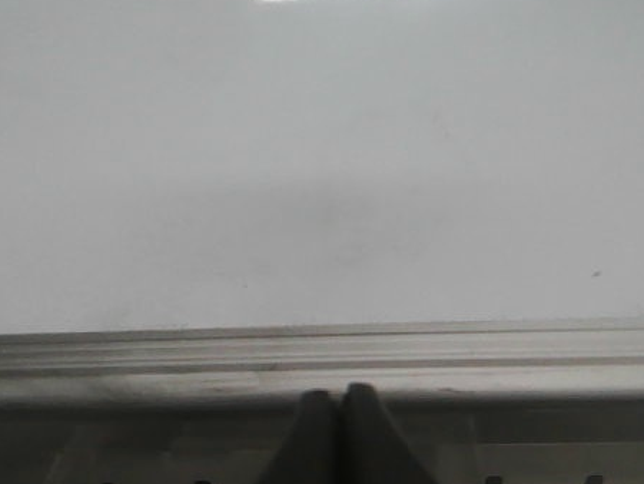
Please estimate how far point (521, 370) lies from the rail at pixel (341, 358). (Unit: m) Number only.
0.045
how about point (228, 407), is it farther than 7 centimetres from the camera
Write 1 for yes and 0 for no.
1
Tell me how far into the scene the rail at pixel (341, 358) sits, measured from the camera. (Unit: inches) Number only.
7.0
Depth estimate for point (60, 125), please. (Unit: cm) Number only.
19.3
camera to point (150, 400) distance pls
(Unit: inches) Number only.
7.1
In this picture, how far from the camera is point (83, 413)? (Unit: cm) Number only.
18.7
